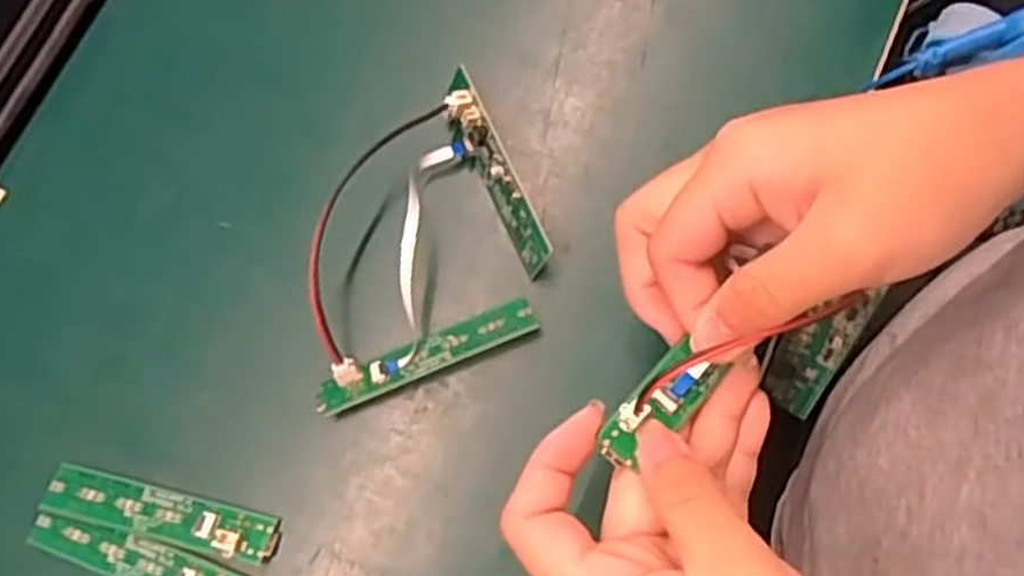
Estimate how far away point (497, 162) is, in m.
0.327
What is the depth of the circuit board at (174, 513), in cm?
31.3
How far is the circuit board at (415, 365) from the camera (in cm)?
32.4
